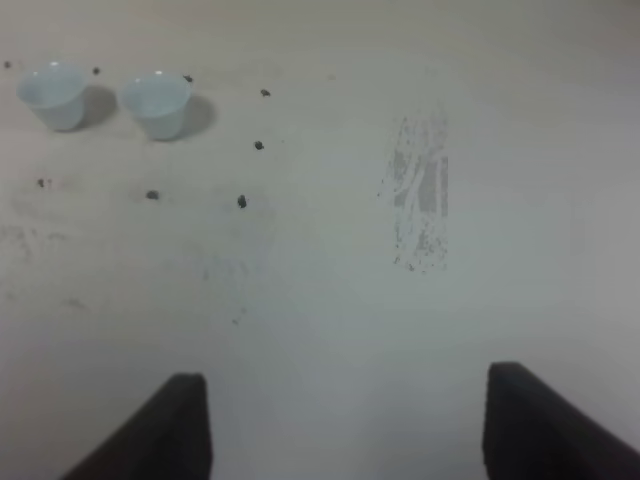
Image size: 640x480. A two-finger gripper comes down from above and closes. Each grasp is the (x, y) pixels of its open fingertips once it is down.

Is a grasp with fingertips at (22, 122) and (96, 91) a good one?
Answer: Yes

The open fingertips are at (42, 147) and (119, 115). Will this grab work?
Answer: No

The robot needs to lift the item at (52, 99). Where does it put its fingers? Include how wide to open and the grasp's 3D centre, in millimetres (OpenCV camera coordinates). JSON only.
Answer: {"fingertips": [[17, 121], [105, 94]], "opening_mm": 89, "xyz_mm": [-270, -121, 530]}

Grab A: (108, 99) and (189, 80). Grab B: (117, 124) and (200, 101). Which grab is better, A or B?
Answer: B

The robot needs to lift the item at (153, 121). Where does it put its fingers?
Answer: [[115, 123], [203, 105]]

